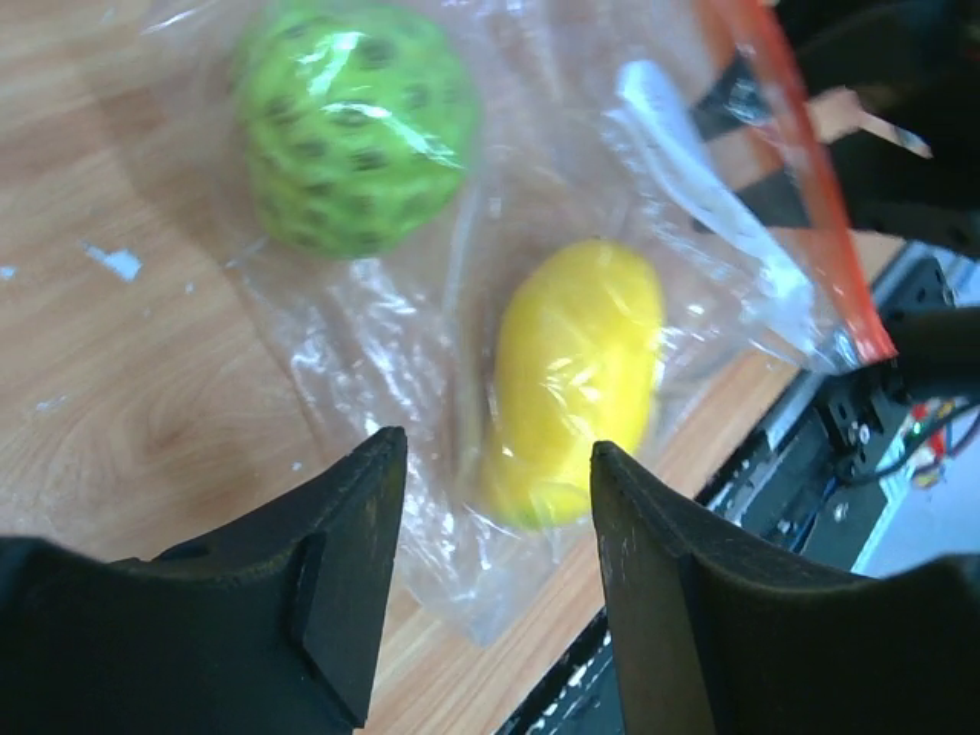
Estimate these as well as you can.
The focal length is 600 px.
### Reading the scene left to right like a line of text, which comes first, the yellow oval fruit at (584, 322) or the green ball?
the green ball

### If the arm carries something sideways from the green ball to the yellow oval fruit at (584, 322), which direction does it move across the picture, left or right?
right

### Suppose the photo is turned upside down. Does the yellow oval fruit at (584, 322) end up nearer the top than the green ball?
yes

